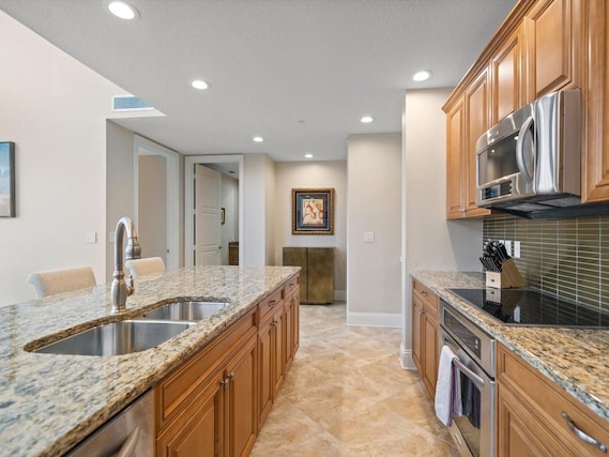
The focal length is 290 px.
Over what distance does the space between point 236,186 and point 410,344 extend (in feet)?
19.4

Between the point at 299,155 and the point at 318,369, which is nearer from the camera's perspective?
the point at 318,369

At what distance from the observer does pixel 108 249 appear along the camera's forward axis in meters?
3.47

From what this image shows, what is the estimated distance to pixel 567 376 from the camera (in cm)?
73

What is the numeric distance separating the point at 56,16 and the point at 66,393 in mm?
2131

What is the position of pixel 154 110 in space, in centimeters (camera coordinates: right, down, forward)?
(-165, -131, 331)

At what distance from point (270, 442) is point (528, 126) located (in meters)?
2.12

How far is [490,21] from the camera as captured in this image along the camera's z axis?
1.73 metres

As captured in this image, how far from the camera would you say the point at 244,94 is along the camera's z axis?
107 inches

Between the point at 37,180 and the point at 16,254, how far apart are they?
0.94 metres

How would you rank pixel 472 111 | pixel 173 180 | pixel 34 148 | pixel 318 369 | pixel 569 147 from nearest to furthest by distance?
pixel 569 147
pixel 472 111
pixel 318 369
pixel 34 148
pixel 173 180

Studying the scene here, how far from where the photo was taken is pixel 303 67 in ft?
7.36

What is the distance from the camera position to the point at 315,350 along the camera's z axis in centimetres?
304

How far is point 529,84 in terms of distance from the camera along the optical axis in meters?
1.36

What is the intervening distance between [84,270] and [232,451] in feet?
5.43

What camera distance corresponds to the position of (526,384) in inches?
36.2

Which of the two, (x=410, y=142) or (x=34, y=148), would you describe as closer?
(x=410, y=142)

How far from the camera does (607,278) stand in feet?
4.11

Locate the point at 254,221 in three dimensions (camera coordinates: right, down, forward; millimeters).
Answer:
(-810, -122, 4819)

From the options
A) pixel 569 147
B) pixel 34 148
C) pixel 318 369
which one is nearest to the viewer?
pixel 569 147

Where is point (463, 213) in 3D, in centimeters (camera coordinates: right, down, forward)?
(121, -11, 217)

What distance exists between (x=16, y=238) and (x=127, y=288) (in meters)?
3.57

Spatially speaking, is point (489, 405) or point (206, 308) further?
point (206, 308)
